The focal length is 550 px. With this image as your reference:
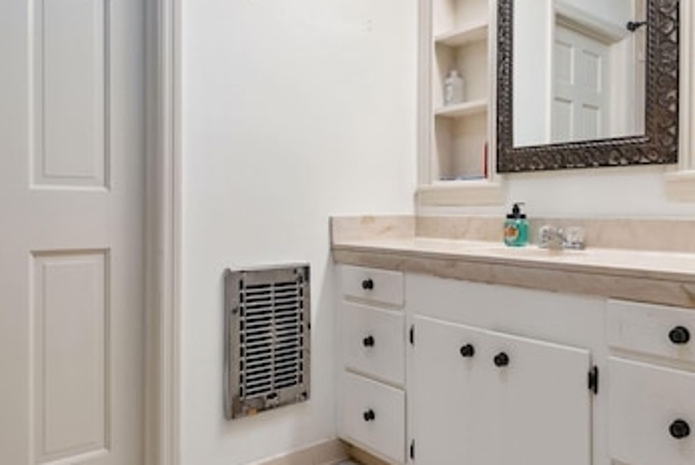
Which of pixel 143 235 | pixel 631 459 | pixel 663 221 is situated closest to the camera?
pixel 631 459

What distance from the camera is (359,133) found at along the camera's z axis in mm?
2279

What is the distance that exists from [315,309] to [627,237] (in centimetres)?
117

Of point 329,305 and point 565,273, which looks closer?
point 565,273

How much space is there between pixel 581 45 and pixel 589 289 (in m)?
1.00

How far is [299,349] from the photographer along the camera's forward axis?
2.12m

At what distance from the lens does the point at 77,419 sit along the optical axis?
1822 mm

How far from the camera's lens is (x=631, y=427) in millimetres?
1213

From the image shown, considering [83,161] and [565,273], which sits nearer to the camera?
[565,273]

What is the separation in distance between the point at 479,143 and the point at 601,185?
2.23 ft

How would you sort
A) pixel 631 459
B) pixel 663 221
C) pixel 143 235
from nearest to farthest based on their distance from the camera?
pixel 631 459
pixel 663 221
pixel 143 235

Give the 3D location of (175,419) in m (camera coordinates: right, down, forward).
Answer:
(-0.53, 0.60, 1.87)

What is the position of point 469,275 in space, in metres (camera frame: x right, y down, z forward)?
(0.37, 0.13, 1.62)

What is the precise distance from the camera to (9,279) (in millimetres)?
1710

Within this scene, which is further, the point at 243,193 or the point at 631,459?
the point at 243,193

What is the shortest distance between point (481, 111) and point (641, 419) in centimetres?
147

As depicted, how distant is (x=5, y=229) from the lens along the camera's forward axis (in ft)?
5.58

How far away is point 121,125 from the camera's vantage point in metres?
1.86

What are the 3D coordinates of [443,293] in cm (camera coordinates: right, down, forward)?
(31, 19, 172)

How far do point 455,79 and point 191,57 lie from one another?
1105 millimetres

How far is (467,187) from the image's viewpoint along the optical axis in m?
2.25

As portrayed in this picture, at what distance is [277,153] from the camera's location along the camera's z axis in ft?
6.82

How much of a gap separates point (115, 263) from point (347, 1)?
1.32 metres
